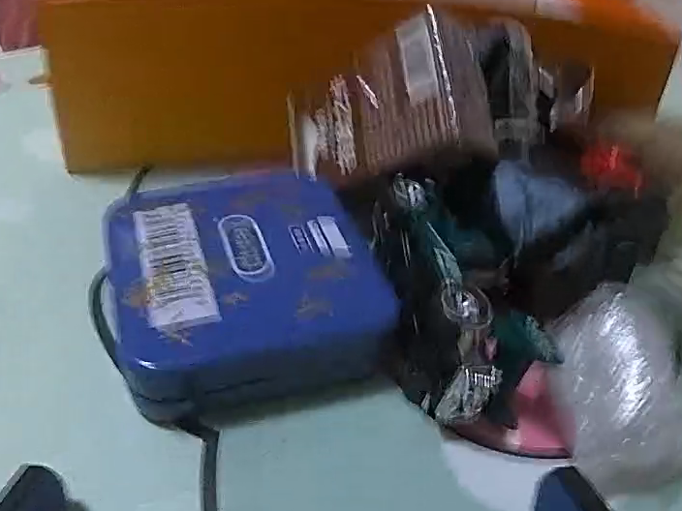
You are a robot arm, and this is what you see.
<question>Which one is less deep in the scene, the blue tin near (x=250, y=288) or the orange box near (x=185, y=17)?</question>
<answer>The blue tin.</answer>
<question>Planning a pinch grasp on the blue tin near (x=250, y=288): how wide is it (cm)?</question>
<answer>6.2 cm.</answer>
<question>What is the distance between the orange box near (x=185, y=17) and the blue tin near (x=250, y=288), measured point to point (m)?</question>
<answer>0.091 m.</answer>
